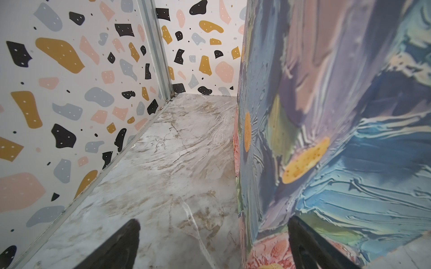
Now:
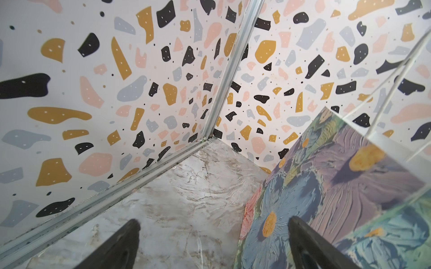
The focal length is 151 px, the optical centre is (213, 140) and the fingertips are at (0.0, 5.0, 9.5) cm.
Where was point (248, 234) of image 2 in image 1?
[240, 165]
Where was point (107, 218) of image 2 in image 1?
[52, 247]
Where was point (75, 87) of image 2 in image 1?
out of view
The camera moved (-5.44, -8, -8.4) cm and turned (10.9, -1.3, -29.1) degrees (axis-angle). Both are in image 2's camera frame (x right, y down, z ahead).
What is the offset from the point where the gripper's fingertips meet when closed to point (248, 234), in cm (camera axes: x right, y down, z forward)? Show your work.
Same point in image 1: (240, 165)
Lens distortion: small
Without the rotation = (240, 165) rotated by (-10.9, 1.3, 29.1) degrees = (221, 207)
Parallax in x = 221 - 248 = -27 px
Pixels from centre = 221 - 213 = 8 px
Depth = (focal length · move right - pixels from centre · move ahead) / parallax = (151 · (-5.44) - 8 · (-8.4)) / (-27) = (-821.44 - (-67.2)) / (-27) = -754.24 / (-27) = 27.9 cm
Right of the camera ≈ 6.5 cm
Down from the camera ≈ 16.4 cm
Offset = (right, down, depth) - fingertips = (6.5, 16.4, 27.9) - (0.0, 5.0, 9.5) = (6.5, 11.4, 18.4) cm
Would closing now pinch that exact spot? no
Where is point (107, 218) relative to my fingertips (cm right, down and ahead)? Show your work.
Same point in image 1: (52, 247)
Lens distortion: small
Without the rotation = (52, 247) rotated by (-10.9, 1.3, 29.1) degrees = (2, 185)
Parallax in x = 2 - 107 = -105 px
Pixels from centre = 2 - 213 = -211 px
Depth = (focal length · move right - pixels from centre · move ahead) / parallax = (151 · (-5.44) - (-211) · (-8.4)) / (-105) = (-821.44 - 1772.4) / (-105) = -2593.84 / (-105) = 24.7 cm
Right of the camera ≈ -17.4 cm
Down from the camera ≈ 12.0 cm
Offset = (right, down, depth) - fingertips = (-17.4, 12.0, 24.7) - (0.0, 5.0, 9.5) = (-17.4, 7.0, 15.2) cm
Would closing now pinch that exact spot? no
